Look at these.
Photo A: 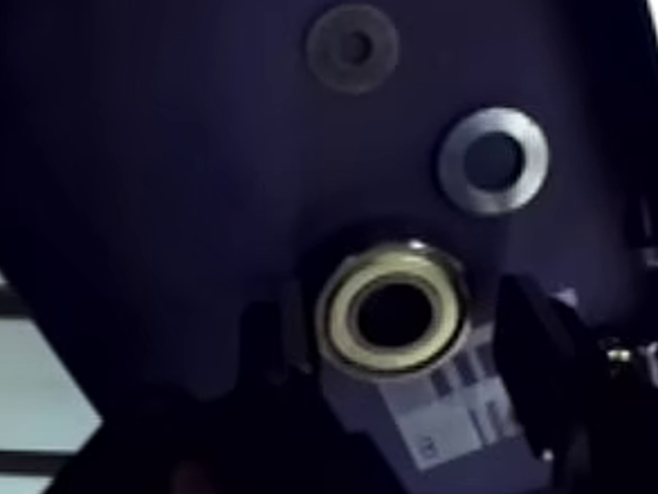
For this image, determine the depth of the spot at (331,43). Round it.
16 cm

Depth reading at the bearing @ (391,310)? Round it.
18 cm

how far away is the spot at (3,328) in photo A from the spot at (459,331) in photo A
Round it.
10 cm

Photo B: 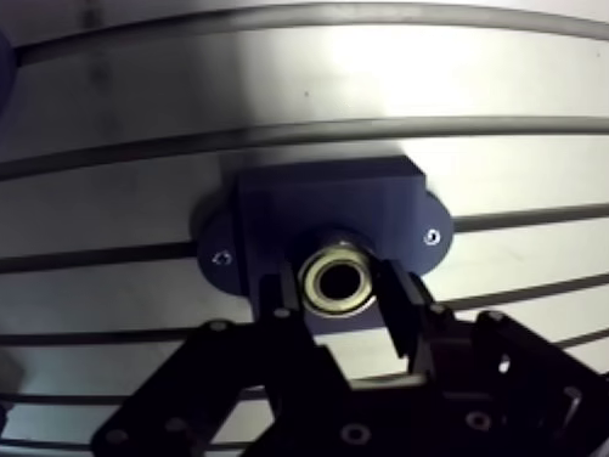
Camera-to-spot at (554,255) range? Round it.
24 cm

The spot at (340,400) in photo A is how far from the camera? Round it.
20 cm

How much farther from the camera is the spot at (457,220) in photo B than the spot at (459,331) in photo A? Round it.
5 cm

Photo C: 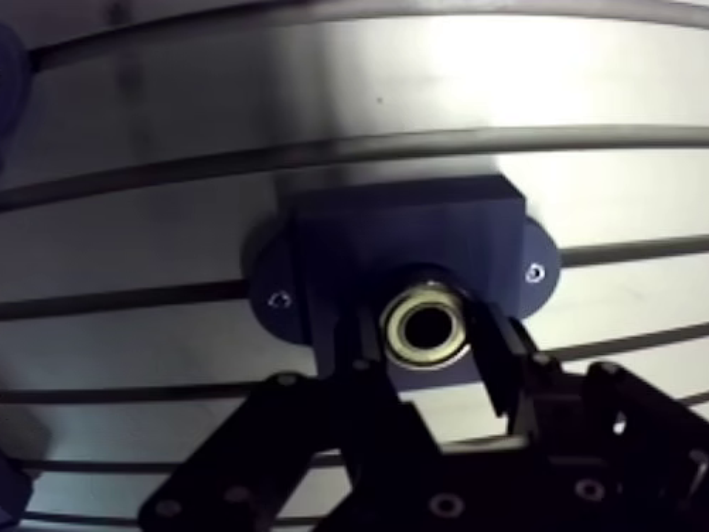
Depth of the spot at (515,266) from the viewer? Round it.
18 cm

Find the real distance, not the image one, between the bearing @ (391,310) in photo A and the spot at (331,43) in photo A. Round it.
6 cm

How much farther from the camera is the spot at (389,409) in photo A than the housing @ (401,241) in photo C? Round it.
3 cm

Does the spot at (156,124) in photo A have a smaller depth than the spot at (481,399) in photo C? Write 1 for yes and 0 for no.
1

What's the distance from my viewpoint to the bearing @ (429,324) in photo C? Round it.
18 cm

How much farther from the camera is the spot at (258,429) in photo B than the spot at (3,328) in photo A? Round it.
8 cm

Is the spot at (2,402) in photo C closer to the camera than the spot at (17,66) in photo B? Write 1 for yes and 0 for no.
0

